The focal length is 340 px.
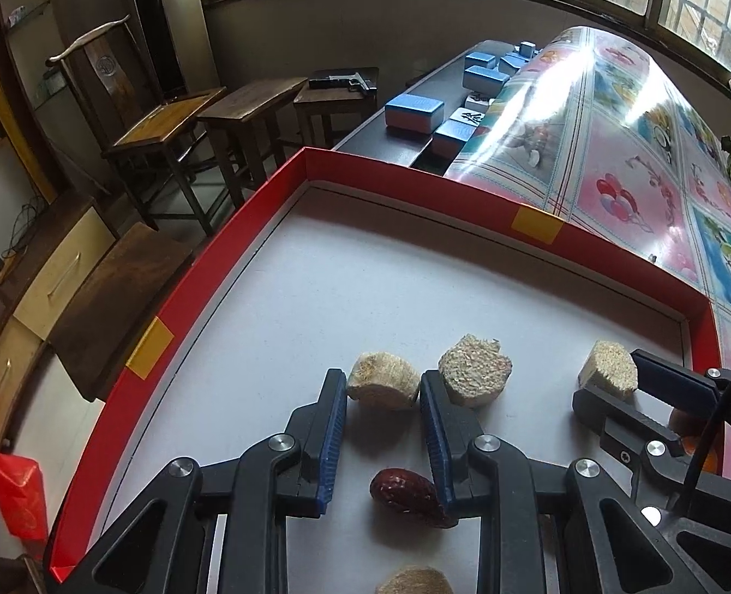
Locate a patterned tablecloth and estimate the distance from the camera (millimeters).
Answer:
(631, 190), 198 millimeters

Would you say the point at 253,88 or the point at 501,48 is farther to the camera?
the point at 253,88

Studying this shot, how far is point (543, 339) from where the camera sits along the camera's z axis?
139 millimetres

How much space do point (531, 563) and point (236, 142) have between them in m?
1.46

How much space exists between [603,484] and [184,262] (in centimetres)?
68.3

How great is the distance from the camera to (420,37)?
3.207 feet

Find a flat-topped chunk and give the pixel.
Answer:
(607, 371)

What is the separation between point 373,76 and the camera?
102.2cm

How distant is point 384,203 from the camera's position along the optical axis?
0.18 meters

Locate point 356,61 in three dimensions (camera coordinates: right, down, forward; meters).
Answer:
(-0.050, -0.981, 1.156)

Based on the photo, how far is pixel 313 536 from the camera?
0.326ft

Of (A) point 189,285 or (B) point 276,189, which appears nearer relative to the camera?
(A) point 189,285

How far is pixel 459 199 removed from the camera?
0.537ft

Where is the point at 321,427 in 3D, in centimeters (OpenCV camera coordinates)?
(-1.2, 3.5, 8.6)

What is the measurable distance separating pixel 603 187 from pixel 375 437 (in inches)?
9.11

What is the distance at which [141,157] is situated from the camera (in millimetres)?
993

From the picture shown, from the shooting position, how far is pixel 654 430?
7.5cm

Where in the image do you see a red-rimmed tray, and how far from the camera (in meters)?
[222,250], 0.146 meters

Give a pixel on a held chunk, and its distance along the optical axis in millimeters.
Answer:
[383,390], 108 millimeters

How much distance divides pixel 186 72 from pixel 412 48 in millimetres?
1018

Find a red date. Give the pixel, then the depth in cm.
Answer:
[408, 496], 9.2 cm

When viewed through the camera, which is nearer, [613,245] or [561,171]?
[613,245]
